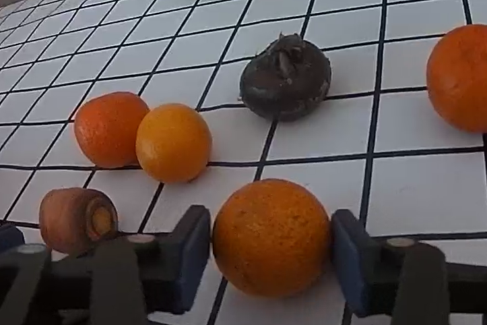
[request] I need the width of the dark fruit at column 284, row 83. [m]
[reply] about 0.041 meters
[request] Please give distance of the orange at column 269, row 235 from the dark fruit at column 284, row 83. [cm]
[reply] about 10.5 centimeters
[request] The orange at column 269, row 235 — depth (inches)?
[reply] about 5.0 inches
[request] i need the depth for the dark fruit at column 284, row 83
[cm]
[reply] about 22.3 centimeters
